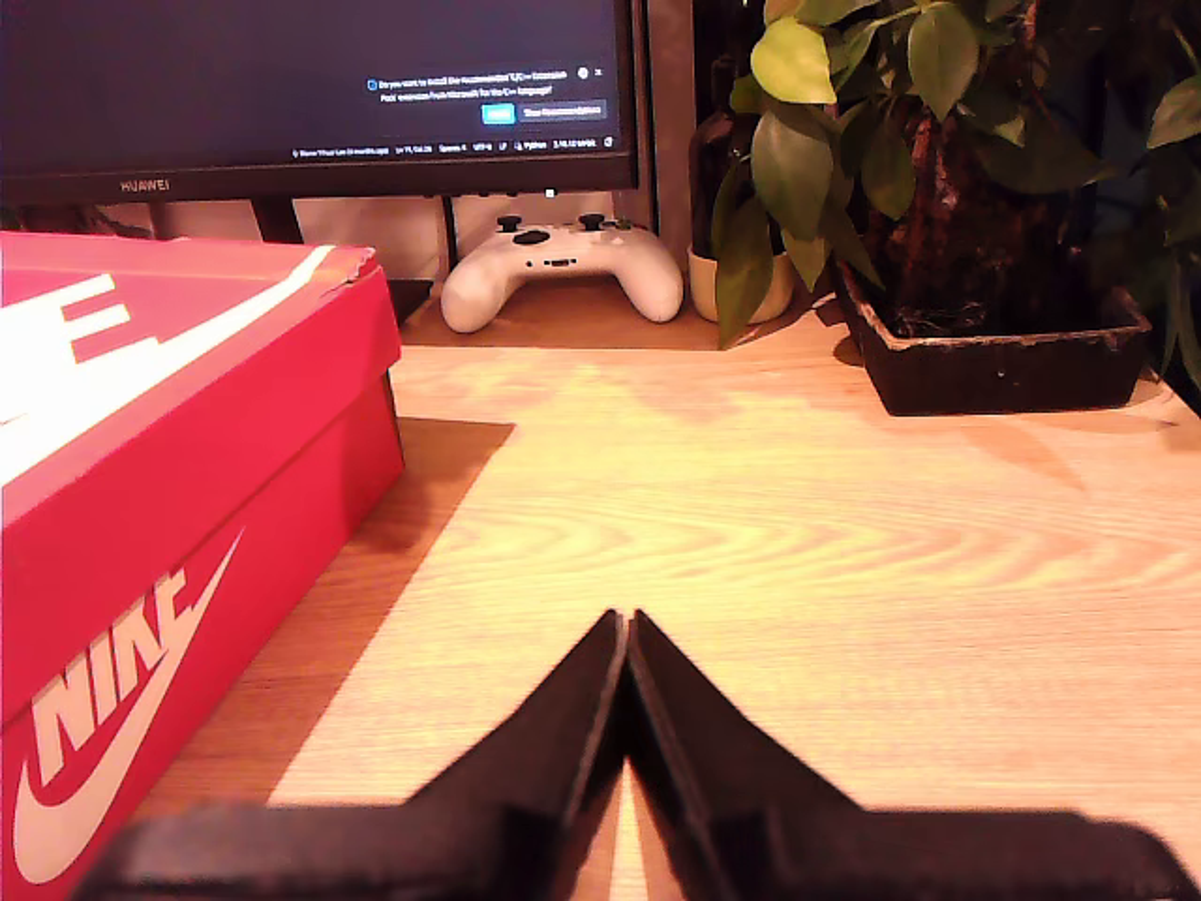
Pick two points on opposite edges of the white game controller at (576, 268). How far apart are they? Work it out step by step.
Physical size ≈ 14.6 cm
Edge pixels: (449, 275), (674, 264)
Apparent size = sqrt((674 - 449)^2 + (275 - 264)^2) = 225 px
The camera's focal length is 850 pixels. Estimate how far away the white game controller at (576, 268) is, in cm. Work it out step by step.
Distance = focal length * physical size / apparent size = 850 * 14.6 / 225 = 55.2 cm
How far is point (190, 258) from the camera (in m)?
0.365
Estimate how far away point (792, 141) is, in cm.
38.9
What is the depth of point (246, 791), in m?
0.268
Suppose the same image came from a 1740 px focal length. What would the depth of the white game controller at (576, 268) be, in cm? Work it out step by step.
Distance = focal length * physical size / apparent size = 1740 * 14.6 / 225 = 112.9 cm
